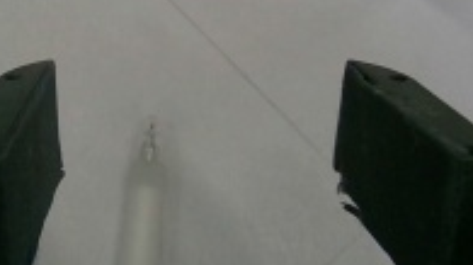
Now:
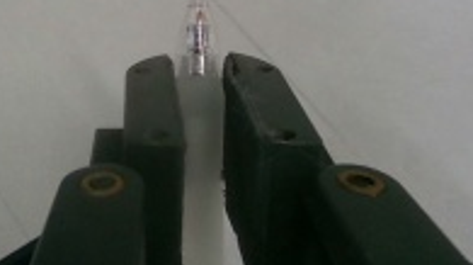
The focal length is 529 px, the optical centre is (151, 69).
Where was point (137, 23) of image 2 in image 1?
[133, 56]
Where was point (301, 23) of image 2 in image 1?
[284, 53]
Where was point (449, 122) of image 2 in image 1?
hidden
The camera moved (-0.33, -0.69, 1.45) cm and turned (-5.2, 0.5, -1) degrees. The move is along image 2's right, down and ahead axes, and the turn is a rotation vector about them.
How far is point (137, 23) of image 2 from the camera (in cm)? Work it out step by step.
Match in image 1: (133, 56)
Lens distortion: small
Without the rotation = (133, 56) rotated by (5.2, -0.5, 1) degrees = (129, 7)
Disparity in y = 7 - 23 = -16 px
Pixels from centre = 7 - 69 = -62 px
Depth = (focal length * move down - pixels from centre * move ahead) / disparity = (529 * (-0.69) - (-62) * 1.45) / (-16) = (-365.01 - (-89.9)) / (-16) = -275.11 / (-16) = 17.2 cm
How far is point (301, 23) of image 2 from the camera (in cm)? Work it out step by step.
Match in image 1: (284, 53)
Lens distortion: small
Without the rotation = (284, 53) rotated by (5.2, -0.5, 1) degrees = (281, 7)
Disparity in x = 281 - 301 = -20 px
Pixels from centre = 281 - 151 = 130 px
Depth = (focal length * move right - pixels from centre * move ahead) / disparity = (529 * (-0.33) - 130 * 1.45) / (-20) = (-174.57 - 188.5) / (-20) = -363.07 / (-20) = 18.2 cm
